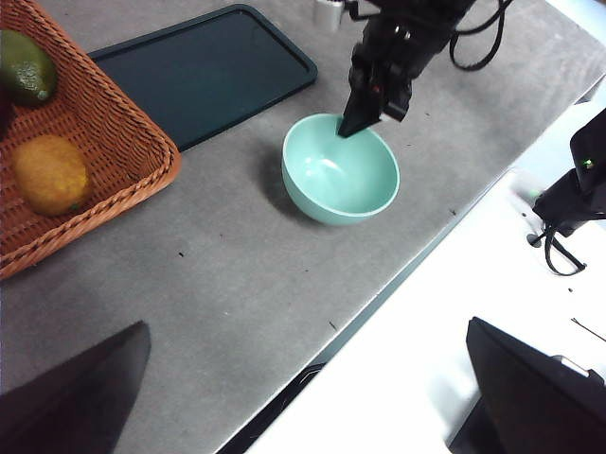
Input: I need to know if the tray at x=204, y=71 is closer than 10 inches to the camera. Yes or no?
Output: No
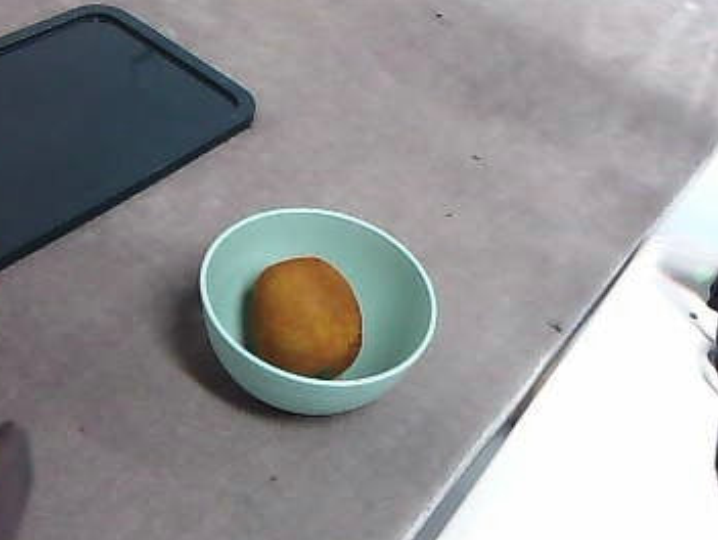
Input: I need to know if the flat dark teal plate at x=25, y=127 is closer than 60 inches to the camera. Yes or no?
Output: Yes
